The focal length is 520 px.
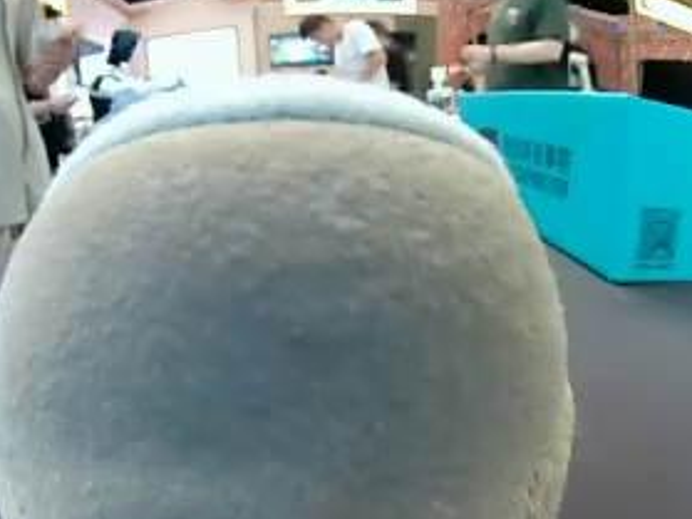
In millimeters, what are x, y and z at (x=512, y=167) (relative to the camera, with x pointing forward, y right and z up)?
(526, 172, 102)

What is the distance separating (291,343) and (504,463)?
0.026 m

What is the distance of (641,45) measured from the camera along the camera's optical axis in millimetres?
5361

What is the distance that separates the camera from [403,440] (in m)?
0.047

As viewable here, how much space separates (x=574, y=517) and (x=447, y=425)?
5.19 inches

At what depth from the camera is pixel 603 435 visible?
7.30 inches

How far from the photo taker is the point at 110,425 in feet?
0.148

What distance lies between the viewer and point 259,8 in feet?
18.117

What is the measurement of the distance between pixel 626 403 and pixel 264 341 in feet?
0.709

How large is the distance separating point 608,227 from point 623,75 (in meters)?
6.472

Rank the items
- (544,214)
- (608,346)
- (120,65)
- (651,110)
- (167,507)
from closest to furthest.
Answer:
(167,507) < (608,346) < (651,110) < (544,214) < (120,65)

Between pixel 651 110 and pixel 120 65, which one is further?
pixel 120 65

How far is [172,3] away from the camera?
5.391m

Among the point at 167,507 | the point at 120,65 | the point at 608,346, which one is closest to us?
the point at 167,507

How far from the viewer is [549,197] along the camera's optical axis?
45.4cm

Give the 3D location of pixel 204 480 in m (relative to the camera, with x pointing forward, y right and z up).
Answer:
(0.044, -0.013, -0.020)

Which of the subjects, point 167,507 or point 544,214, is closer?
point 167,507

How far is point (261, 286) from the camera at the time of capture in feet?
0.156

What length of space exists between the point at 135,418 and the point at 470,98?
0.641m

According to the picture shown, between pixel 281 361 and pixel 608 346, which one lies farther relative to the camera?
pixel 608 346

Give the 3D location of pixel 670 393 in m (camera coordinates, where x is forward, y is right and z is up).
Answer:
(0.213, 0.159, -0.054)

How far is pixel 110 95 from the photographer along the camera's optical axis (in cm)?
261.5

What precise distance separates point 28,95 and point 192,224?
4.197 ft
